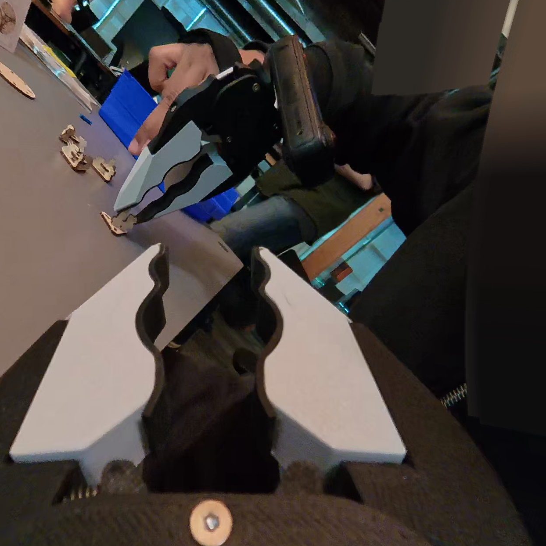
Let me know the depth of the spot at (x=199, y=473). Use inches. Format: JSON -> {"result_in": 9.1}
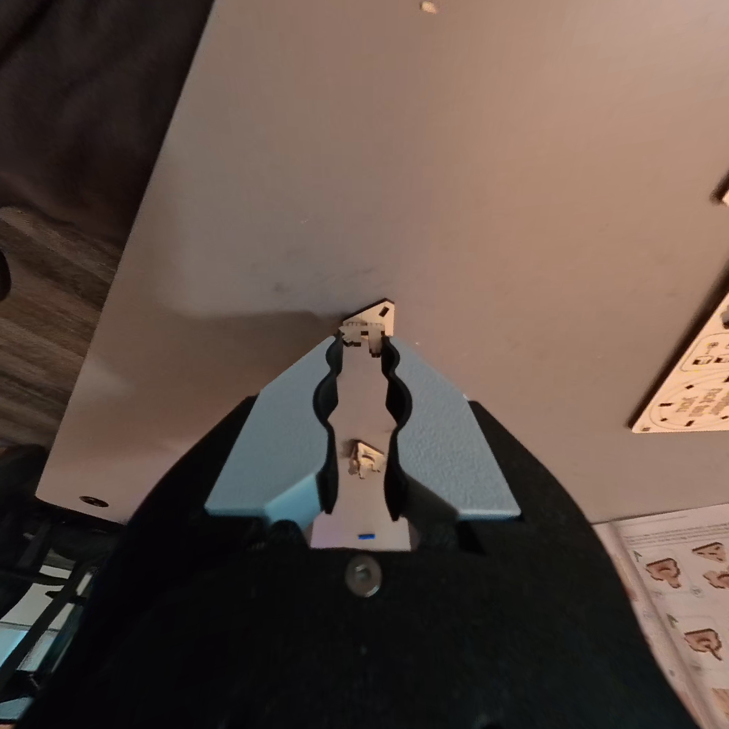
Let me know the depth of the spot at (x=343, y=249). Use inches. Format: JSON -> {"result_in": 5.3}
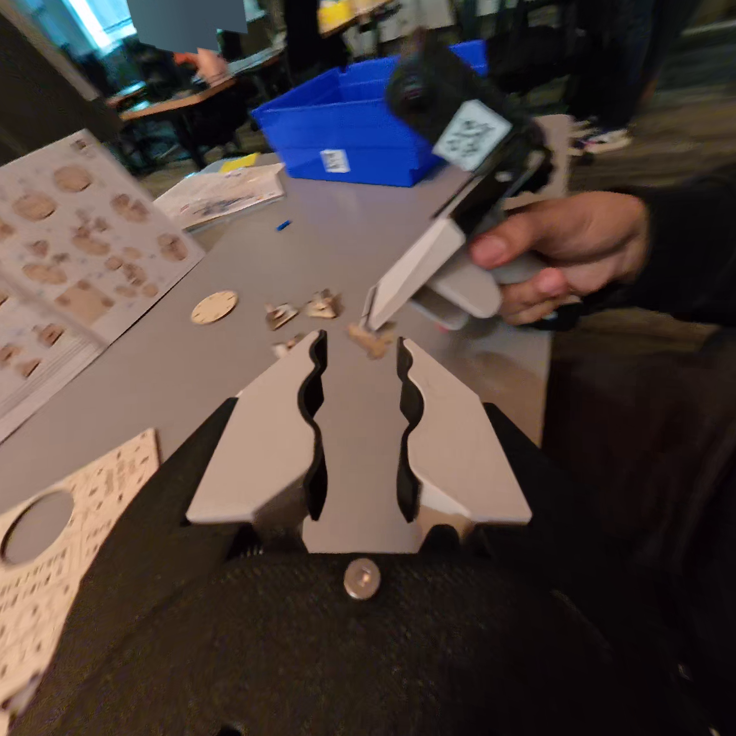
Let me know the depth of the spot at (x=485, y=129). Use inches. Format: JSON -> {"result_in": 7.9}
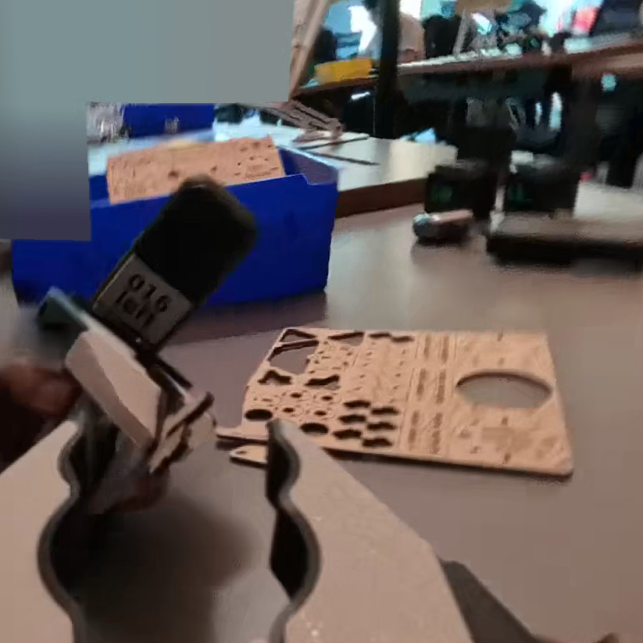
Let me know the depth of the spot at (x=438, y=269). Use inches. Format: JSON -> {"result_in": 26.2}
